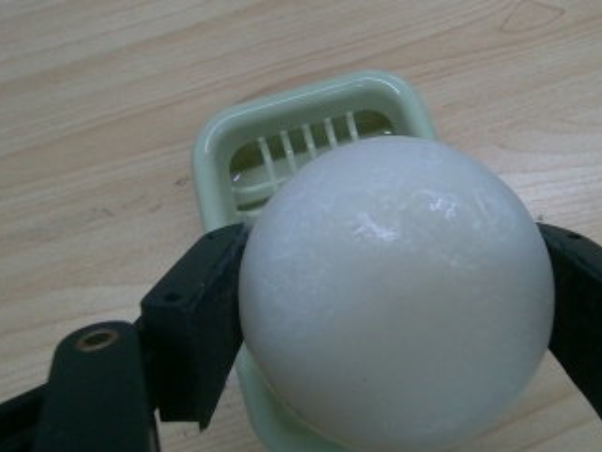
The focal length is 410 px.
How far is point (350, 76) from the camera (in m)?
0.148
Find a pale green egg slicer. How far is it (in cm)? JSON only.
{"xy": [275, 130], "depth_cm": 15.3}
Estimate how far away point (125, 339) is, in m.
0.064
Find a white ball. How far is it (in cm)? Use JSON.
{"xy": [397, 290], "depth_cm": 7.2}
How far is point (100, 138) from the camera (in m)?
0.178
